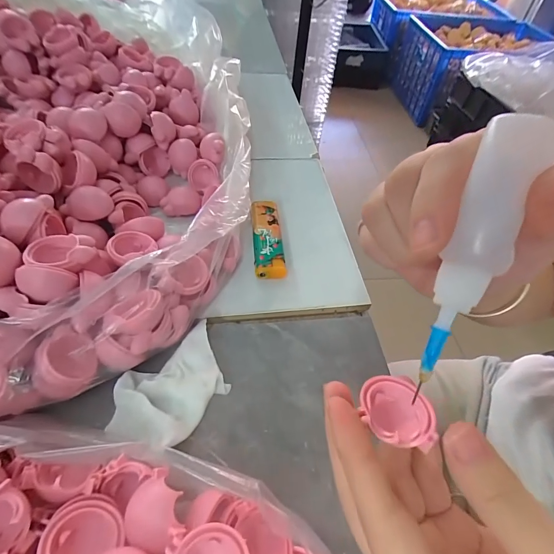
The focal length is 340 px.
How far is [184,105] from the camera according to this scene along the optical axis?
325 mm

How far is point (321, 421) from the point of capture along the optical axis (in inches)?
7.77

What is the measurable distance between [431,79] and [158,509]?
8.205ft

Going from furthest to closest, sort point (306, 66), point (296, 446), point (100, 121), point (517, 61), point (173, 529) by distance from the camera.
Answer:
point (306, 66) > point (517, 61) > point (100, 121) > point (296, 446) > point (173, 529)

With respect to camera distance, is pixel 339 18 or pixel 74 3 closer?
pixel 74 3

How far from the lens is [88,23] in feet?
1.225

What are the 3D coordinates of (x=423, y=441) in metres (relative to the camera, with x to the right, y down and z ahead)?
(0.056, 0.063, 0.129)

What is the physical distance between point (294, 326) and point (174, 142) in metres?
0.199

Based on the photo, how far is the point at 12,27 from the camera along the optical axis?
1.016ft

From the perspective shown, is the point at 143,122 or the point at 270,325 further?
the point at 143,122

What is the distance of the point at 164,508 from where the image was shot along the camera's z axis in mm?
140

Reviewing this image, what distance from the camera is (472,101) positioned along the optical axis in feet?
4.383

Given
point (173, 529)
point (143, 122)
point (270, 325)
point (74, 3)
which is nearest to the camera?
point (173, 529)

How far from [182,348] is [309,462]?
0.097 meters

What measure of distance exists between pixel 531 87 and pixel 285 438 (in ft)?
5.070

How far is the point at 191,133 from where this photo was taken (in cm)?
31.7

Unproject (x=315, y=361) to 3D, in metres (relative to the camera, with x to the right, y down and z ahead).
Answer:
(0.026, 0.055, 0.222)

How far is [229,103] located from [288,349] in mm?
245

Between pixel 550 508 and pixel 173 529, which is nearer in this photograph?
pixel 173 529

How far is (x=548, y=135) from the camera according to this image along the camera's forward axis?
0.349ft

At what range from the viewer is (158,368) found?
0.205 m

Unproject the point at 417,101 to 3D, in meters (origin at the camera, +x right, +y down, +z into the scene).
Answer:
(0.886, -1.108, 2.134)
